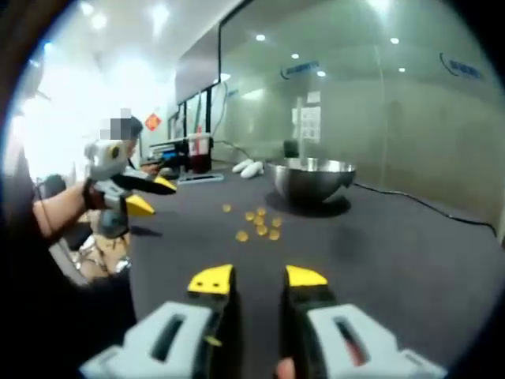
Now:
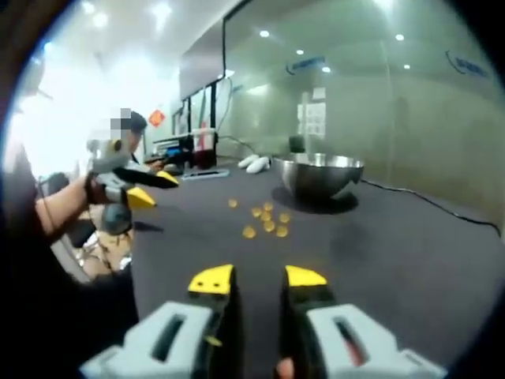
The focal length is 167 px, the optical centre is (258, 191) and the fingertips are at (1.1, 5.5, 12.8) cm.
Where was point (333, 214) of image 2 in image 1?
[326, 217]
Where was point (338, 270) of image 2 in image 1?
[335, 271]
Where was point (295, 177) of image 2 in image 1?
[288, 181]
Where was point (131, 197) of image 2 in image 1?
[130, 206]
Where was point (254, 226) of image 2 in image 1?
[247, 230]
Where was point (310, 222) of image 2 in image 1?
[303, 225]
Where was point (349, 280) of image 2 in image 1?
[347, 281]
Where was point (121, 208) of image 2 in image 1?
[118, 213]
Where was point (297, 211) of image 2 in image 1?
[290, 215]
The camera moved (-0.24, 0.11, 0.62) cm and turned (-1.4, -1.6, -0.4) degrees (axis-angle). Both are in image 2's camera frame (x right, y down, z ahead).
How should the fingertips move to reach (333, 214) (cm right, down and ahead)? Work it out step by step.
In image 1: (326, 217)
Lens distortion: small
Without the rotation = (326, 217) rotated by (1.4, 1.6, 0.4) degrees = (331, 214)
Shift in x = 331 - 333 = -2 px, too small to triangulate
Depth ~ 28.3 cm
Right of the camera ~ 13.7 cm
Down from the camera ~ 4.2 cm
Offset = (right, down, depth) - fingertips = (13.7, 4.2, 28.3) - (1.1, 5.5, 12.8) = (12.6, -1.3, 15.5) cm
Between the fingers? no
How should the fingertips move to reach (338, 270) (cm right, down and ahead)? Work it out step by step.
In image 1: (335, 271)
Lens distortion: too large to triangulate
Depth ~ 15.1 cm
Right of the camera ~ 8.7 cm
Down from the camera ~ 8.6 cm
Offset = (right, down, depth) - fingertips = (8.7, 8.6, 15.1) - (1.1, 5.5, 12.8) = (7.6, 3.1, 2.3) cm
Between the fingers? no
